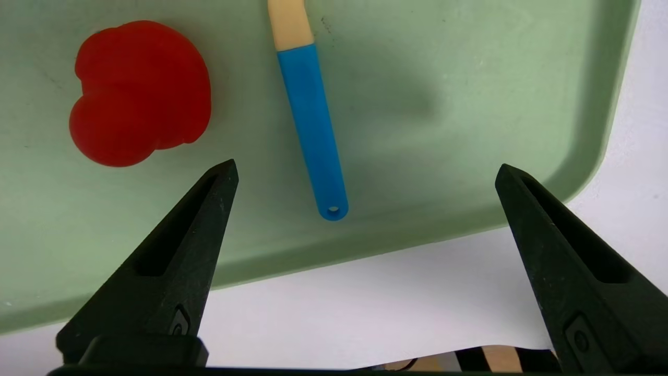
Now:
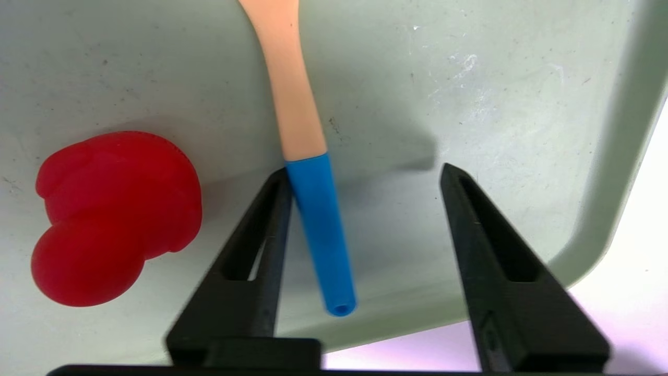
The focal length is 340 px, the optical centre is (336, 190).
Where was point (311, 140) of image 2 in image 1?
[299, 29]
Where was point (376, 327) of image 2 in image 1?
[376, 242]
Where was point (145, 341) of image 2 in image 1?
hidden
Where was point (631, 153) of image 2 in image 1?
[615, 48]
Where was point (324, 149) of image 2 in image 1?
[311, 39]
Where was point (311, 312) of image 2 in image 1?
[315, 226]
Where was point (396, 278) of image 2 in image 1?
[394, 192]
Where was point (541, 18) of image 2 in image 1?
out of view
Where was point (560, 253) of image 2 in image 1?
[556, 170]
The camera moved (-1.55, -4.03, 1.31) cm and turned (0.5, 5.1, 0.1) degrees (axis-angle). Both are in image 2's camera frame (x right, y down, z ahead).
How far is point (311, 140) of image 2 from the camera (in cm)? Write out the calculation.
Same point in image 1: (299, 29)
Lens distortion: small
With the camera's turn undone = (299, 29) rotated by (-0.5, -5.1, -0.1) degrees = (268, 31)
Disparity in y = 31 - 140 = -109 px
Pixels from centre = 31 - 190 = -159 px
Depth = (focal length * move down - pixels from centre * move ahead) / disparity = (340 * (-4.03) - (-159) * 1.31) / (-109) = (-1370.2 - (-208.29)) / (-109) = -1161.91 / (-109) = 10.7 cm
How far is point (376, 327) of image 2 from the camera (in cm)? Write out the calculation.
Same point in image 1: (376, 242)
Lens distortion: small
With the camera's turn undone = (376, 242) rotated by (-0.5, -5.1, -0.1) degrees = (346, 245)
Disparity in y = 245 - 327 = -82 px
Pixels from centre = 245 - 190 = 55 px
Depth = (focal length * move down - pixels from centre * move ahead) / disparity = (340 * (-4.03) - 55 * 1.31) / (-82) = (-1370.2 - 72.05) / (-82) = -1442.25 / (-82) = 17.6 cm
